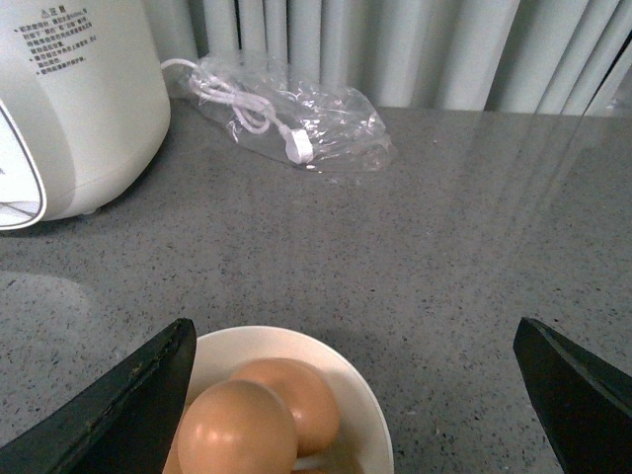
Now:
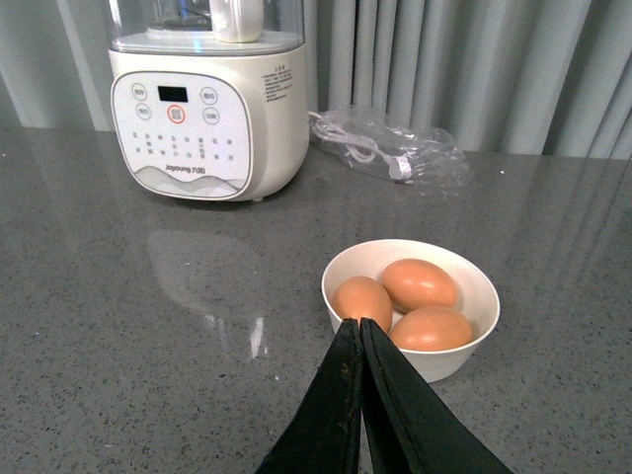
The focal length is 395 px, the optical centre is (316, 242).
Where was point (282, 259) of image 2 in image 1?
[99, 332]
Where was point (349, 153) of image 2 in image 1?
[235, 120]
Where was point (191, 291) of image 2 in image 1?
out of view
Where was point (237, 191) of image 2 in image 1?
[32, 216]
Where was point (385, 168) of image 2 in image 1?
[281, 144]
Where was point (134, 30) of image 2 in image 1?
out of view
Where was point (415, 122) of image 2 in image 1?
[326, 72]
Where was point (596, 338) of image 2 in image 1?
[540, 454]
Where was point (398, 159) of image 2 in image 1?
[295, 136]
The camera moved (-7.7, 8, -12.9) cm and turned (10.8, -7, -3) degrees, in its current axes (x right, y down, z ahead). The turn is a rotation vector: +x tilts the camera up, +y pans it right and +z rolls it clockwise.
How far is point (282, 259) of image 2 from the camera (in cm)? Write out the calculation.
In image 1: (99, 332)
Lens distortion: small
Corrected for the turn = (99, 332) rotated by (-10.8, 7, 3) degrees = (141, 396)
Parallax in x = 141 - 282 = -141 px
Pixels from centre = 141 - 316 = -175 px
Depth = (focal length × move right - pixels from centre × move ahead) / parallax = (395 × (-7.7) - (-175) × (-12.9)) / (-141) = (-3041.5 - 2257.5) / (-141) = -5299 / (-141) = 37.6 cm
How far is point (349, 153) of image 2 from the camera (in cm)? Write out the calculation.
In image 1: (235, 120)
Lens distortion: small
Corrected for the turn = (235, 120) rotated by (-10.8, 7, 3) degrees = (291, 197)
Parallax in x = 291 - 349 = -58 px
Pixels from centre = 291 - 316 = -25 px
Depth = (focal length × move right - pixels from centre × move ahead) / parallax = (395 × (-7.7) - (-25) × (-12.9)) / (-58) = (-3041.5 - 322.5) / (-58) = -3364 / (-58) = 58.0 cm
